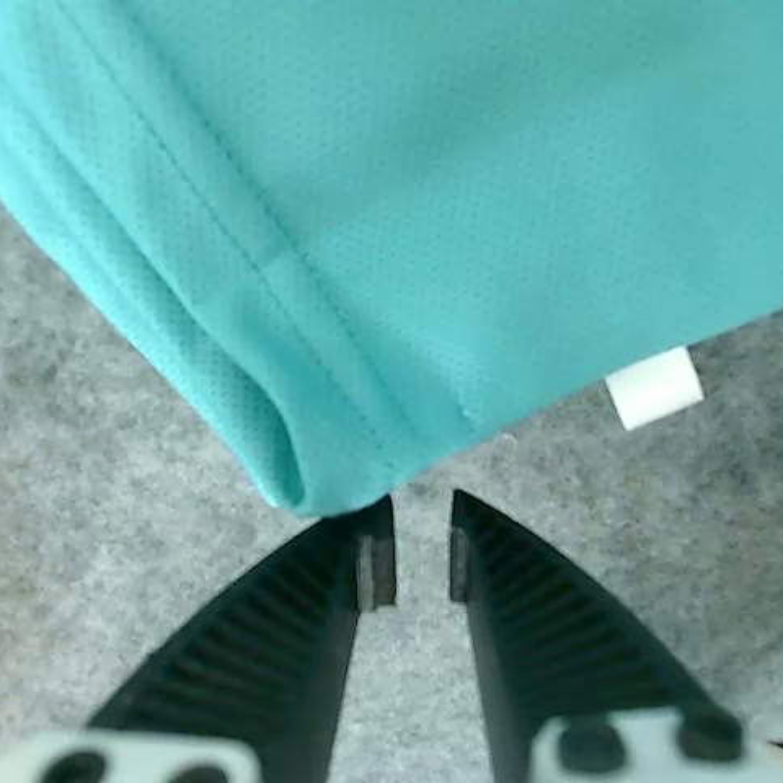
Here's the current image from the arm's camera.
Would you mind estimating how wide the small white tag at x=651, y=387 is?
1.4 centimeters
depth from camera for the small white tag at x=651, y=387
12.7 centimeters
